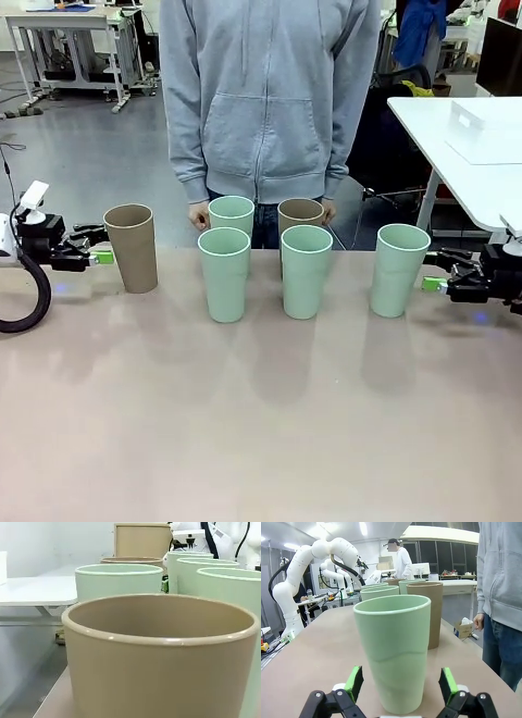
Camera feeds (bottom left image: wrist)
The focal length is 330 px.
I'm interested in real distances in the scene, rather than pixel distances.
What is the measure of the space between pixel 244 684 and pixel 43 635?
2929 millimetres

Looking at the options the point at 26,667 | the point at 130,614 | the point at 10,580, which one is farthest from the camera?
the point at 26,667

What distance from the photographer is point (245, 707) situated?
12.66 inches

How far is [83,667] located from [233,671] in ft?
0.183

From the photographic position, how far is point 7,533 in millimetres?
2286

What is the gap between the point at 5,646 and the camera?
7.336ft

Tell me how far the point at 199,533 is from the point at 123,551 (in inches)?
62.36

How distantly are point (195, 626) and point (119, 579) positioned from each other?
0.128m

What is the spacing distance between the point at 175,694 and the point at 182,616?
0.248 feet

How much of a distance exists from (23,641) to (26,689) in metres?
0.384

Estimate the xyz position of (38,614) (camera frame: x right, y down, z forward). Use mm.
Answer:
(-342, -25, 1210)

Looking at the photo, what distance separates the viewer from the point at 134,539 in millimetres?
2294

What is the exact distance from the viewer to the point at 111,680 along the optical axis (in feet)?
0.379

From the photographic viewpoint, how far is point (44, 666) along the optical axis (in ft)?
9.533

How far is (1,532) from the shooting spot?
2174 mm

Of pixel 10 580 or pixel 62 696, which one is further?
pixel 10 580

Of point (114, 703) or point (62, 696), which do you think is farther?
point (62, 696)

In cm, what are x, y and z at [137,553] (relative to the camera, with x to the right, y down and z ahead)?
(5.0, -46.6, 231.5)

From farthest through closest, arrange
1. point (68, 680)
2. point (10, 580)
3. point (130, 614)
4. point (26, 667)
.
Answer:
point (26, 667) > point (10, 580) > point (68, 680) > point (130, 614)

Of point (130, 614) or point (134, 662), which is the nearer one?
point (134, 662)

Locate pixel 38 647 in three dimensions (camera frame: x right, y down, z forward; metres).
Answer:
(-0.800, 0.229, 2.814)

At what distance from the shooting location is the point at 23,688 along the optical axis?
2455 mm

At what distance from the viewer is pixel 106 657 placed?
4.47 inches
